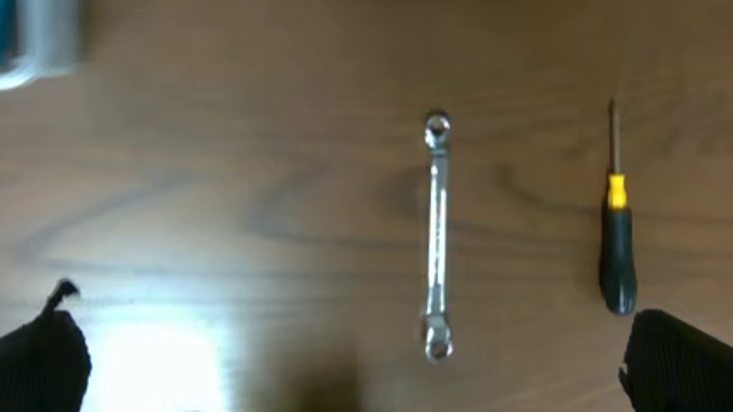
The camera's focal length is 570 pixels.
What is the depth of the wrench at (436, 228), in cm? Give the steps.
True size ≈ 17.3 cm
Edges: (435, 112), (438, 360)
Apparent size = √((438 - 435)² + (360 - 112)²) = 248 px
Distance from the camera = focal length · true size / apparent size = 570 · 17.3 / 248 = 39.8 cm
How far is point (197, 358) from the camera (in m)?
0.366
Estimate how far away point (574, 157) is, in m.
0.399
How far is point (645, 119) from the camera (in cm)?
40.6
